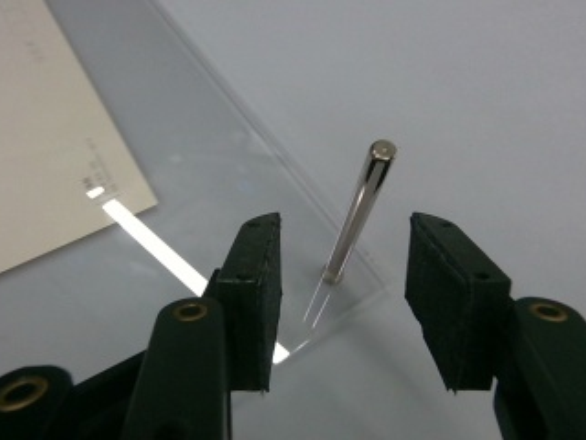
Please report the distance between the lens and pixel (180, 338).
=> 6.2 cm
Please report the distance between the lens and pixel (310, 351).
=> 12.8 cm
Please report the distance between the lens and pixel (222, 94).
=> 18.1 cm
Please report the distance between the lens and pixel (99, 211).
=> 14.6 cm
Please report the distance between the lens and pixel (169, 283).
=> 13.5 cm
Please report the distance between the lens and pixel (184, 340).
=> 6.2 cm
